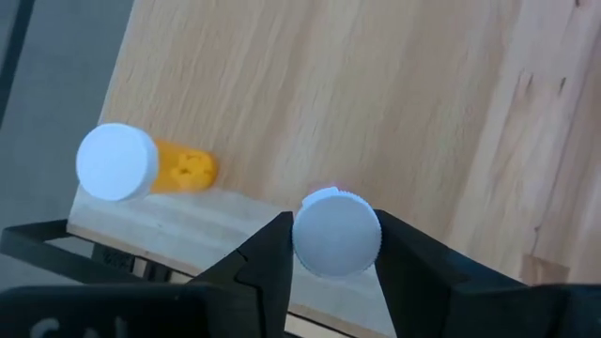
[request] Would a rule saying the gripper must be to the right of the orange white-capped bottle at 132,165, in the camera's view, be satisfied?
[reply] yes
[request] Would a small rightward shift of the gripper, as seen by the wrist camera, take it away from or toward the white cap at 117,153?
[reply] away from
